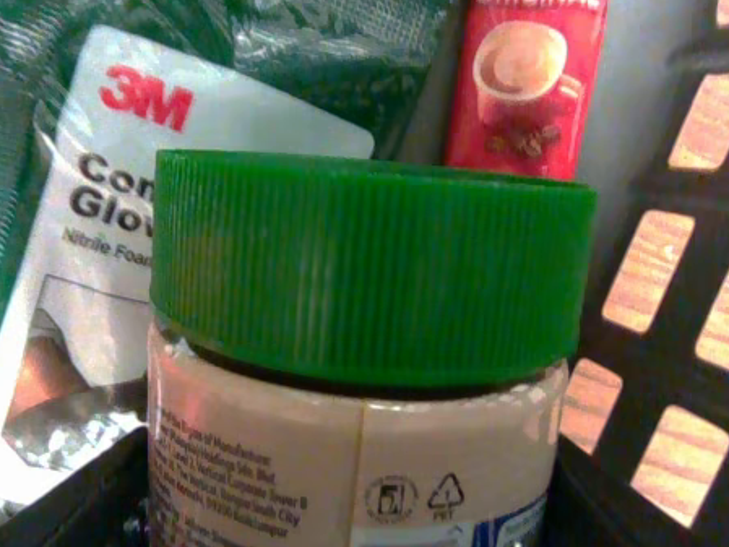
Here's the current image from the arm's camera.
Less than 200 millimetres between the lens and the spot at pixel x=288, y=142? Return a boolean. true
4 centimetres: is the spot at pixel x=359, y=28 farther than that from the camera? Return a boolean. true
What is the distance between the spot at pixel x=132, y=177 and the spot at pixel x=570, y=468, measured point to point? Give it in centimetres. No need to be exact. around 9 centimetres
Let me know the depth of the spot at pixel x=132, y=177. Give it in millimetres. around 95 millimetres
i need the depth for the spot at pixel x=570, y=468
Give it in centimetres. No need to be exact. around 8 centimetres
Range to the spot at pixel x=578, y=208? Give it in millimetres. around 65 millimetres
